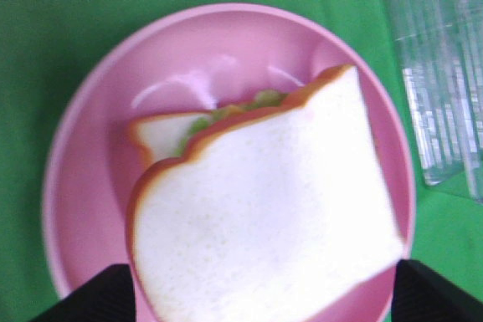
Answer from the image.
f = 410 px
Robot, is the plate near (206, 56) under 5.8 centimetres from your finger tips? no
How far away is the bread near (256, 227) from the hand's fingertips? around 2.4 inches
